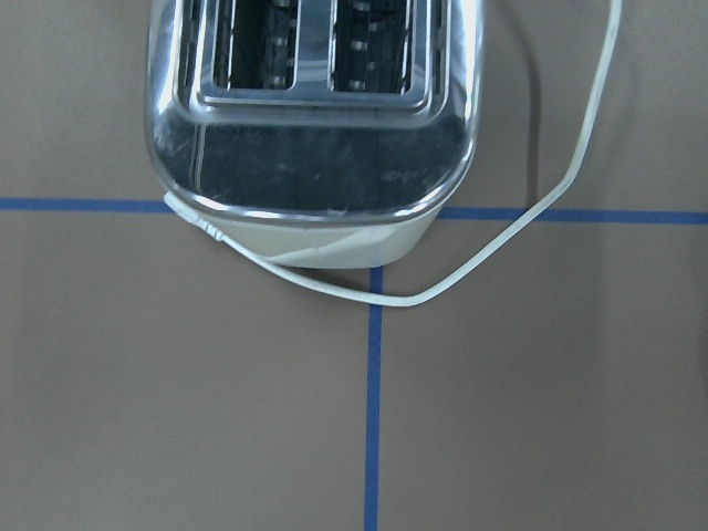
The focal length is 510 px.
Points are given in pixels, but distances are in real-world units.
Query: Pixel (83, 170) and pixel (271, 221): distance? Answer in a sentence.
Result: The direct distance between pixel (83, 170) and pixel (271, 221) works out to 0.27 meters.
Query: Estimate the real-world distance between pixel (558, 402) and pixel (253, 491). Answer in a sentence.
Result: In the real scene, pixel (558, 402) and pixel (253, 491) are separated by 0.24 meters, point to point.
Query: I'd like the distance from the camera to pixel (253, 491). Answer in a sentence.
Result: From the viewpoint of this photo, pixel (253, 491) is 0.38 meters away.
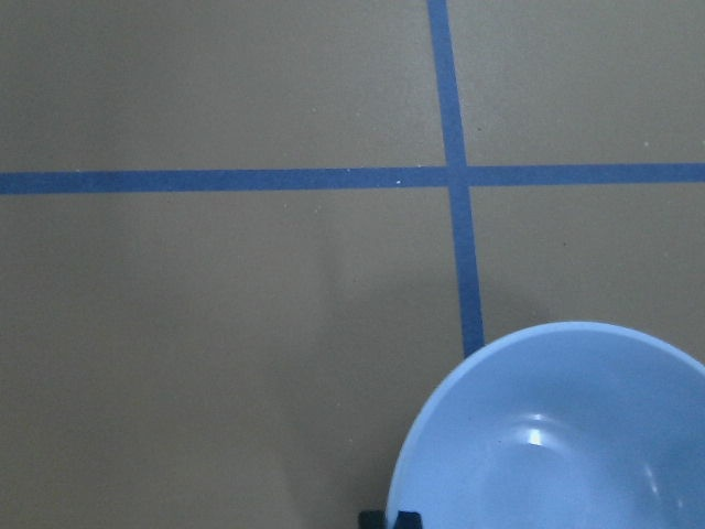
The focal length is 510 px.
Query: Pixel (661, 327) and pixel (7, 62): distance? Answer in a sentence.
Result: The direct distance between pixel (661, 327) and pixel (7, 62) works out to 0.33 meters.
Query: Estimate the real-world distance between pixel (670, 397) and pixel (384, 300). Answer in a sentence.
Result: In the real scene, pixel (670, 397) and pixel (384, 300) are separated by 0.11 meters, point to point.
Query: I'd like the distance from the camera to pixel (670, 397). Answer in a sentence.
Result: From the viewpoint of this photo, pixel (670, 397) is 0.18 meters away.
